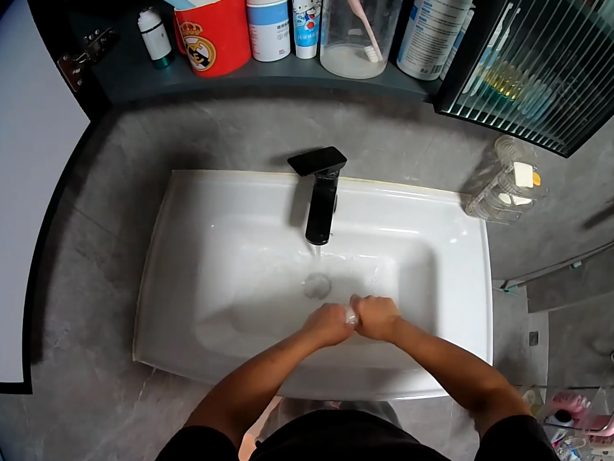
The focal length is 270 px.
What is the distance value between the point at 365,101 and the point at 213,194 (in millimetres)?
408

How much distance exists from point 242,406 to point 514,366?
175.5cm

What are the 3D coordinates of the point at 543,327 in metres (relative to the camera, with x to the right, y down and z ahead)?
(1.574, 0.657, 1.181)

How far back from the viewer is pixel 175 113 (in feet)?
1.414

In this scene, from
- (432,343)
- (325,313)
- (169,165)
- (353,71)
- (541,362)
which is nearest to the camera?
(353,71)

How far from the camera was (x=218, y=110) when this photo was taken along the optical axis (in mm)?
436

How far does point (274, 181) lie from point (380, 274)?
342mm

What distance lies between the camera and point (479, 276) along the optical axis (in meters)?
0.513

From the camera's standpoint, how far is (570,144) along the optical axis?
21.7cm

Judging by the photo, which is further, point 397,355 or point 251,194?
point 251,194

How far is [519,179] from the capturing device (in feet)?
1.274

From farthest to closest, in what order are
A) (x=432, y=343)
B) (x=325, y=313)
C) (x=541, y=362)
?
1. (x=541, y=362)
2. (x=325, y=313)
3. (x=432, y=343)

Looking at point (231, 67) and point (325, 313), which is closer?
point (231, 67)

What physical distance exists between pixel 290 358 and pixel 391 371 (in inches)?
8.94

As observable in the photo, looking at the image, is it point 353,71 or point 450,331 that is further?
point 450,331

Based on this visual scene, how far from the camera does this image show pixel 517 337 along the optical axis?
1.204 m

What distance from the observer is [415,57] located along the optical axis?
0.234 metres

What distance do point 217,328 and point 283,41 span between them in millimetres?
579

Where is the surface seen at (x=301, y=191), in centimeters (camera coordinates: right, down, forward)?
(-1.3, -8.9, 61.2)

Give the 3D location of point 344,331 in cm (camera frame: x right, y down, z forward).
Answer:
(6.7, 18.9, 47.4)

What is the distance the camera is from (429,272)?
0.551 metres

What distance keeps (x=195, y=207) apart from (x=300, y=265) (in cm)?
29.3

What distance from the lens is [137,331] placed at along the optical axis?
0.505m
